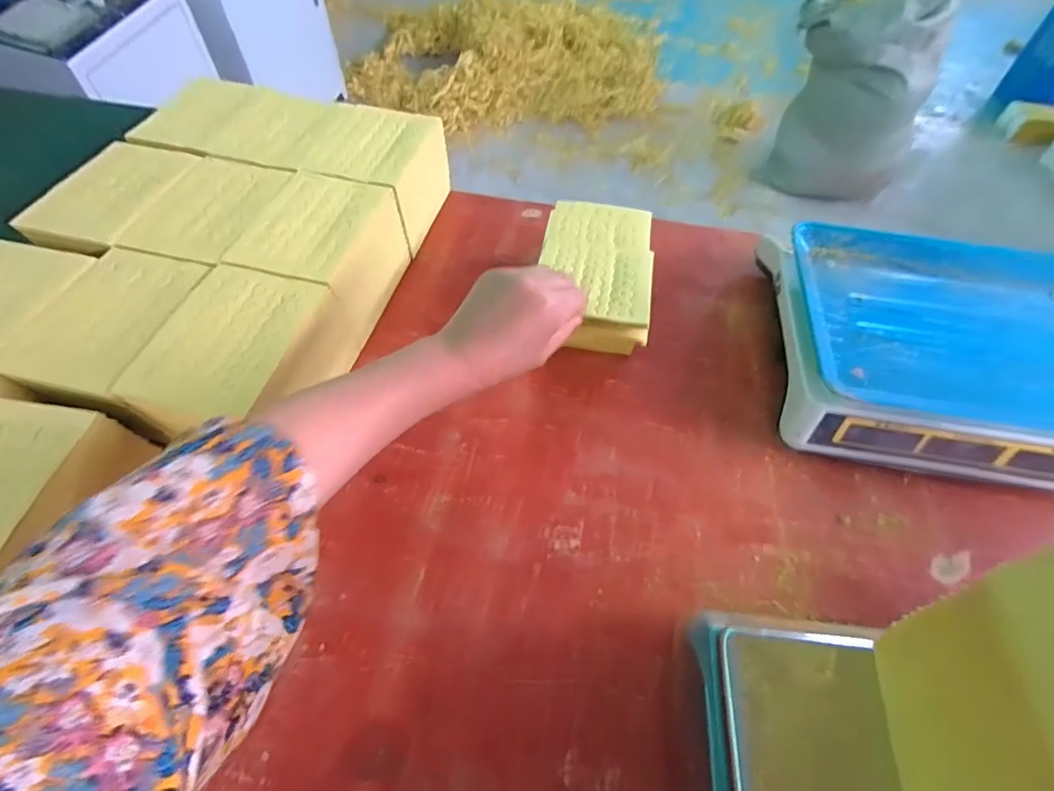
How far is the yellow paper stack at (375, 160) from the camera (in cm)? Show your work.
Opposite edges: (313, 126), (446, 199)
Real size ≈ 20.3 cm
Size in pixels = √((446 - 313)² + (199 - 126)²) = 152 px
Focal length ≈ 500 px
Distance = focal length × real size / size in pixels = 500 × 20.3 / 152 = 66.8 cm
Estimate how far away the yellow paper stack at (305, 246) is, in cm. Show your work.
Opposite edges: (265, 208), (398, 283)
Real size ≈ 17.8 cm
Size in pixels = √((398 - 265)² + (283 - 208)²) = 153 px
Distance = focal length × real size / size in pixels = 500 × 17.8 / 153 = 58.2 cm
